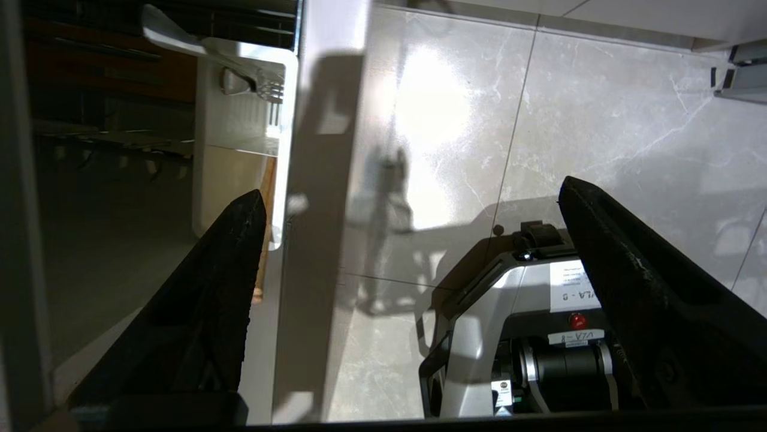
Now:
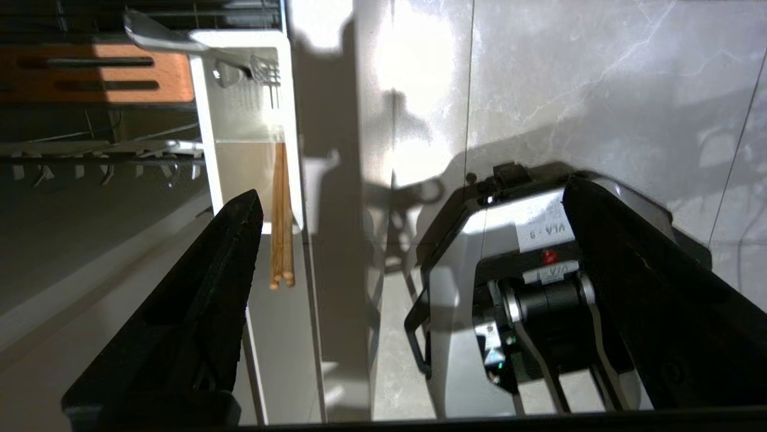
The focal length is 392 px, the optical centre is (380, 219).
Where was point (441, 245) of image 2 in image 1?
[470, 293]
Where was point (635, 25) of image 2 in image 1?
[672, 112]
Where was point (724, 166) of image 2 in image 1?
[738, 256]
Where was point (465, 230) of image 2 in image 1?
[499, 283]
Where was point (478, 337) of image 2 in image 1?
[493, 392]
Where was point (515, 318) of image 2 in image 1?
[531, 377]
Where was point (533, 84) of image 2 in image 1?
[571, 150]
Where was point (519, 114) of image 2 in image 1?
[553, 177]
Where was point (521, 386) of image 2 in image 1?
out of view
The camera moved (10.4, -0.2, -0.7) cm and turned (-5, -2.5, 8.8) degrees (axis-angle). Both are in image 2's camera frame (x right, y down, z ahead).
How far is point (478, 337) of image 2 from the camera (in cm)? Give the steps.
In image 1: (493, 392)
Lens distortion: small
With the camera's turn undone = (493, 392) rotated by (5, 2.5, -8.8) degrees = (530, 335)
Parallax in x = 530 − 478 = 52 px
Pixels from centre = 530 − 380 = 150 px
Depth = (focal length × move right − pixels from centre × move ahead) ÷ parallax = (392 × 10.4 − 150 × (-0.7)) ÷ 52 = (4076.8 − (-105)) ÷ 52 = 4181.8 ÷ 52 = 80.4 cm
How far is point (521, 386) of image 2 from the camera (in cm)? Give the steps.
In image 1: out of view, so can't triangulate
Depth by eye ≈ 93.5 cm
